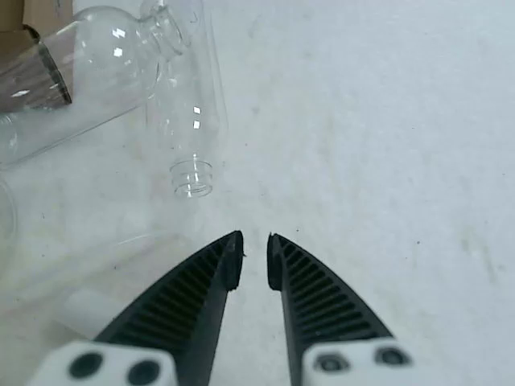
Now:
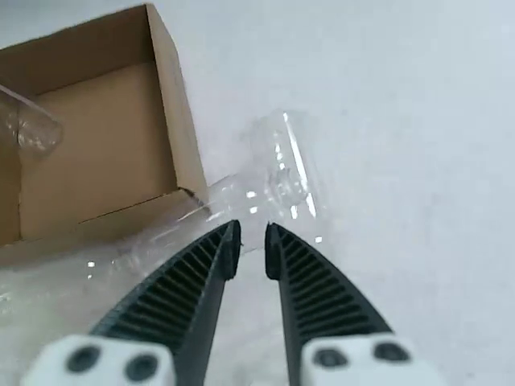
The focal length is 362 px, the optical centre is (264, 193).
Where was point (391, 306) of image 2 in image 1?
[290, 212]
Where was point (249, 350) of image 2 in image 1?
[110, 248]
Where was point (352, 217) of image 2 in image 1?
[260, 119]
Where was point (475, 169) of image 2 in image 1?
[389, 94]
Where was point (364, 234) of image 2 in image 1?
[271, 138]
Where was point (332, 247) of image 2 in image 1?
[234, 146]
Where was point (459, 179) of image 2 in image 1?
[373, 100]
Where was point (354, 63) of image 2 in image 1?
out of view
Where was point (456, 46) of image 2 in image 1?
out of view
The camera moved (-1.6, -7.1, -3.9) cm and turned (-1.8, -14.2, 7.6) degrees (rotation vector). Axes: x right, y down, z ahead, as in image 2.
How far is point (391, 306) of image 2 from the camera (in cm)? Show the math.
Same point in image 1: (290, 212)
Lens distortion: small
Without the rotation = (290, 212) rotated by (1.8, 14.2, -7.6) degrees = (385, 191)
Parallax in y = 191 - 306 = -115 px
Pixels from centre = 191 - 193 = -2 px
Depth = (focal length × move down - pixels from centre × move ahead) / parallax = (362 × (-7.1) - (-2) × (-3.9)) / (-115) = (-2570.2 - 7.8) / (-115) = -2578 / (-115) = 22.4 cm
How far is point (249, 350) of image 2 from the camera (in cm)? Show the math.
Same point in image 1: (110, 248)
Lens distortion: small
Without the rotation = (110, 248) rotated by (1.8, 14.2, -7.6) degrees = (215, 246)
Parallax in y = 246 - 350 = -104 px
Pixels from centre = 246 - 193 = 53 px
Depth = (focal length × move down - pixels from centre × move ahead) / parallax = (362 × (-7.1) - 53 × (-3.9)) / (-104) = (-2570.2 - (-206.7)) / (-104) = -2363.5 / (-104) = 22.7 cm
